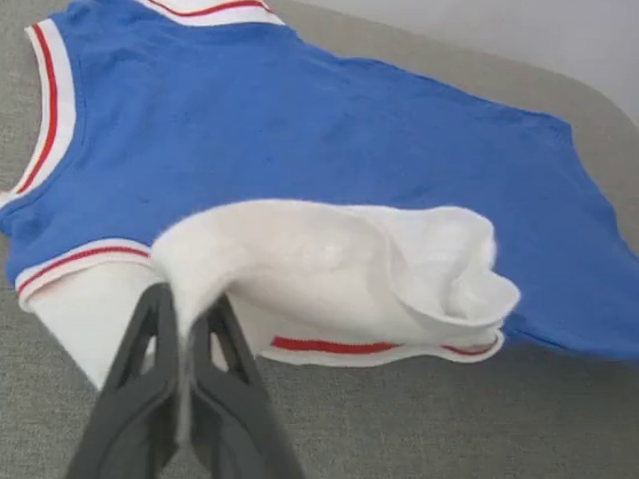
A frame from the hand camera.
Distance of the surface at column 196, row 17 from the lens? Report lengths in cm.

about 40.2 centimetres

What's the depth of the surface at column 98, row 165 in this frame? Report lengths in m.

about 0.288 metres

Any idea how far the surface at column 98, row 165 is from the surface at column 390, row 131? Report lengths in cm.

about 23.0 centimetres

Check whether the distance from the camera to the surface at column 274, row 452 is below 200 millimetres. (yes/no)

yes

